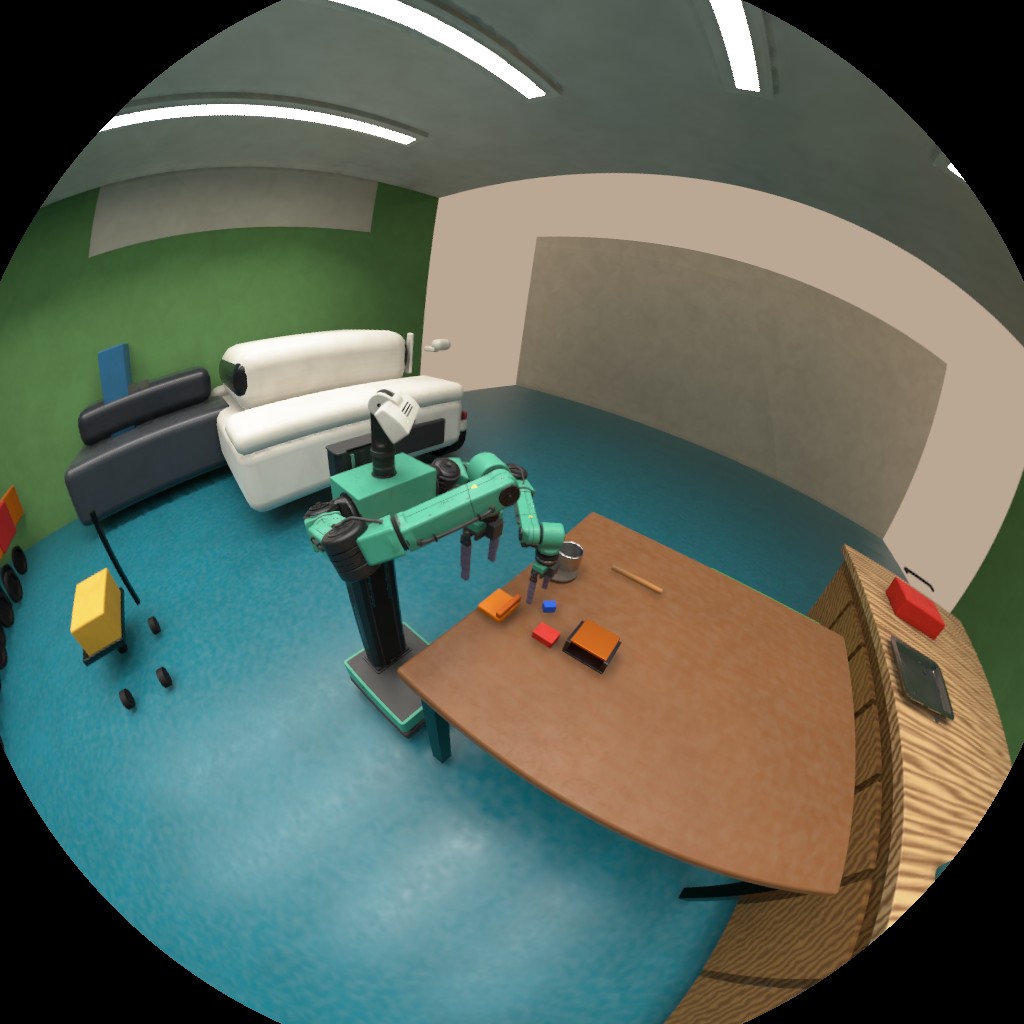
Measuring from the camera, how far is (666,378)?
20.785 ft

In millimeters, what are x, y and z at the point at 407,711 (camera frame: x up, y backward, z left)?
(-839, -1208, 440)

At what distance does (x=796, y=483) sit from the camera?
17.324 feet

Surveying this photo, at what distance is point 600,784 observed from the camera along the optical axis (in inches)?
23.08

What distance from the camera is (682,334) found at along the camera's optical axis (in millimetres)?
5735

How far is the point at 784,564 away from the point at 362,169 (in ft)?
24.573

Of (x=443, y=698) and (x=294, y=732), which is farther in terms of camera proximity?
(x=294, y=732)

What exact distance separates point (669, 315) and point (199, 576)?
8306 mm

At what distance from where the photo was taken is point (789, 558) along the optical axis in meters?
3.042

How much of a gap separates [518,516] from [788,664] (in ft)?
3.830

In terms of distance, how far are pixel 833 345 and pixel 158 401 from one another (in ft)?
34.182

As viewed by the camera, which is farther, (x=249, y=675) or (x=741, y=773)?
(x=249, y=675)

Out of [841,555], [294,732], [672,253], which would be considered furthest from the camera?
[672,253]

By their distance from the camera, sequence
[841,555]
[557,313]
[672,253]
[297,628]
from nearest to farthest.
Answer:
[297,628] < [841,555] < [672,253] < [557,313]

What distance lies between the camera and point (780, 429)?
5176 millimetres

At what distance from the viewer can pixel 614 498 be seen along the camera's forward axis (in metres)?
3.657

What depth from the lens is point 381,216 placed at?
3.600m

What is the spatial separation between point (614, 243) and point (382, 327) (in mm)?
5375

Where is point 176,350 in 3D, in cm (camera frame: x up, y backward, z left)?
(199.0, -233.6, 413.4)

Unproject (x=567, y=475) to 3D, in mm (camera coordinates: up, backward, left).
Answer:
(437, -4004, -665)

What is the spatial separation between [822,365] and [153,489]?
406.83 inches

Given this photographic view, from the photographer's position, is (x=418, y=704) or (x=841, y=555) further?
(x=841, y=555)

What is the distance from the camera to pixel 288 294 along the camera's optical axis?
3267mm
